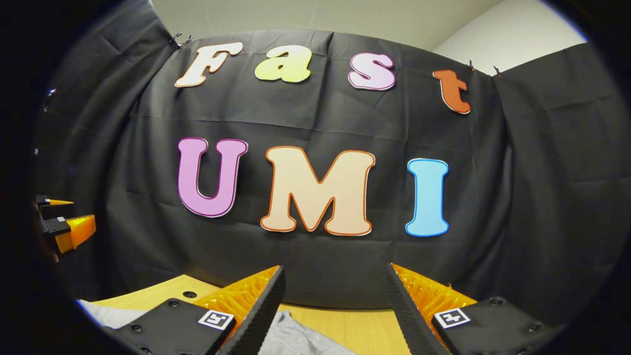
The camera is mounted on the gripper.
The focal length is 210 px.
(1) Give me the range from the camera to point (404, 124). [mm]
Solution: 659 mm
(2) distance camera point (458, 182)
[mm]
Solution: 612 mm
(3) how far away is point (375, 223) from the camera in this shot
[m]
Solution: 0.610 m
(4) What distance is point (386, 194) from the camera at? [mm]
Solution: 624 mm
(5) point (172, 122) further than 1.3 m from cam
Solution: Nope
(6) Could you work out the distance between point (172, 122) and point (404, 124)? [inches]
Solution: 35.3 in
